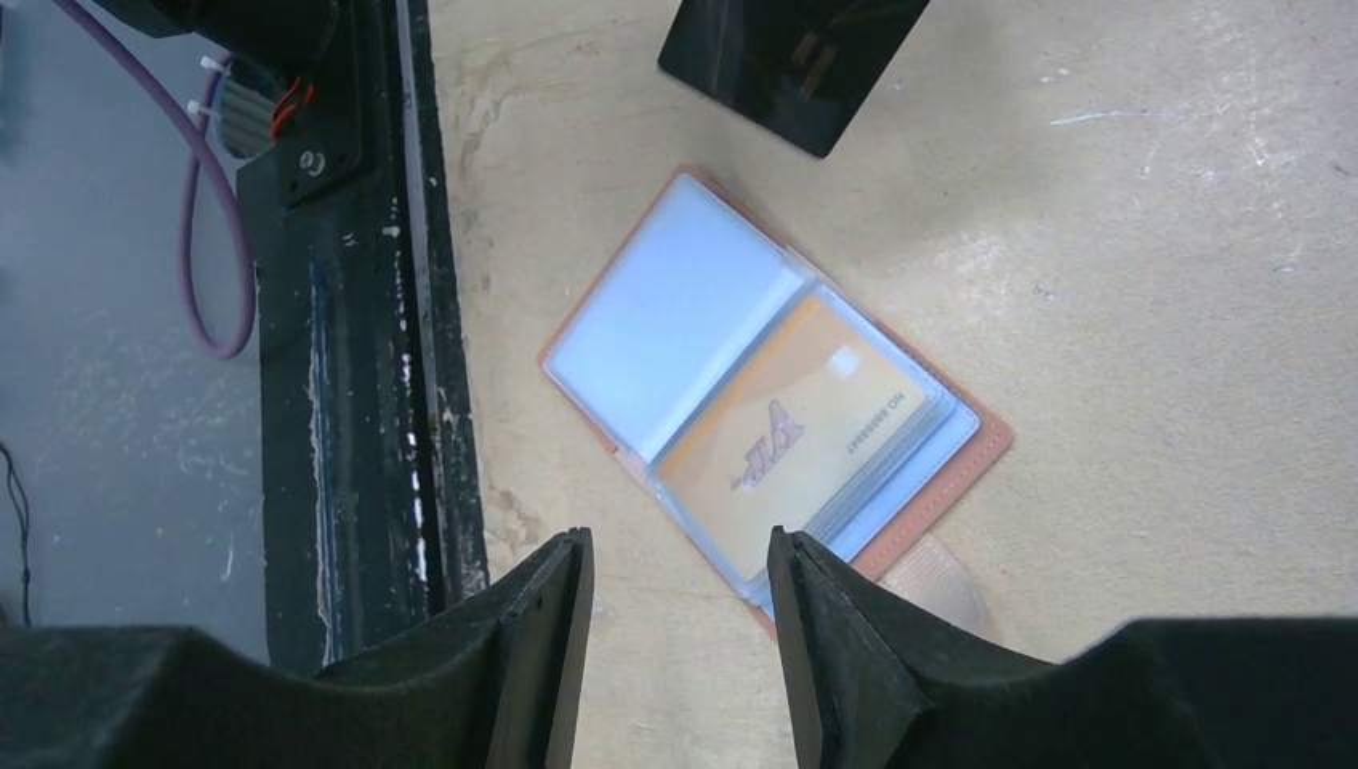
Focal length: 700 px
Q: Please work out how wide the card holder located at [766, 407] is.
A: 9.7 centimetres
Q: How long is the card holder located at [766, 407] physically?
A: 14.9 centimetres
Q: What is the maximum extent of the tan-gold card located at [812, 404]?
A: 8.6 centimetres
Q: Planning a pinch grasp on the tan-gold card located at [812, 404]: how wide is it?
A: 5.3 centimetres
